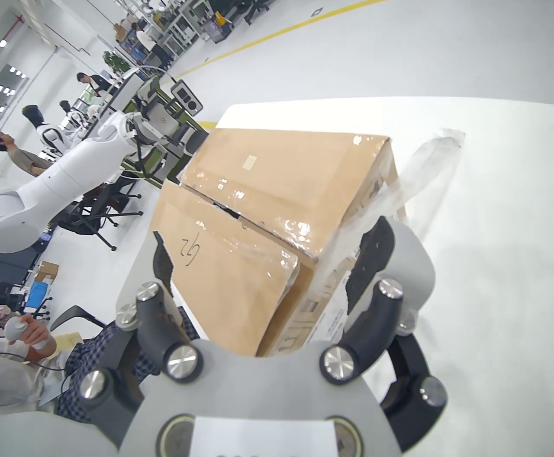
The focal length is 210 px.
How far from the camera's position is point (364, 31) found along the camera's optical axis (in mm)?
1483

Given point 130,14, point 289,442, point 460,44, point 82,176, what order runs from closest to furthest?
point 289,442
point 82,176
point 460,44
point 130,14

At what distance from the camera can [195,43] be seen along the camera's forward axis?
170.84 inches

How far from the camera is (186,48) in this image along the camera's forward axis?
14.206 ft

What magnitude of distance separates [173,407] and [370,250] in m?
0.089

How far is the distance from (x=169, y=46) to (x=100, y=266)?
4.647 meters

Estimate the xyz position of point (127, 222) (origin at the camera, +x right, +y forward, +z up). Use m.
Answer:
(-1.789, 2.614, -0.042)

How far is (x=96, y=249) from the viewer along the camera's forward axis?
279.8cm

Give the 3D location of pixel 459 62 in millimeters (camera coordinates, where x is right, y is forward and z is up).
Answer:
(1056, 986, 852)

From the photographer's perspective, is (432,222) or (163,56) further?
(163,56)

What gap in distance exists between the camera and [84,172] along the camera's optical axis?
1.412 feet

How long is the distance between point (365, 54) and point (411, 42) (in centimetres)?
30.1

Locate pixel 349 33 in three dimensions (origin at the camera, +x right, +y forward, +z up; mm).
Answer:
(680, 1570, 1516)

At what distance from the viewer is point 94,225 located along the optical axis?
7.540 feet

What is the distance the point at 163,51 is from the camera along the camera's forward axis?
4.216 m

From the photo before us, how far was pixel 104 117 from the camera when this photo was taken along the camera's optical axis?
1570 millimetres

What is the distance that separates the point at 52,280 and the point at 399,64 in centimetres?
545.9

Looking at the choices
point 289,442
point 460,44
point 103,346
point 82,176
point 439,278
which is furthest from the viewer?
point 460,44

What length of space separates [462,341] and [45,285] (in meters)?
5.124

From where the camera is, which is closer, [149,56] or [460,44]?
[460,44]

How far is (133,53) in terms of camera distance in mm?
4207

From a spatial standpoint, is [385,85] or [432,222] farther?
[385,85]

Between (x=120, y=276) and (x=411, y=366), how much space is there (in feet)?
8.696
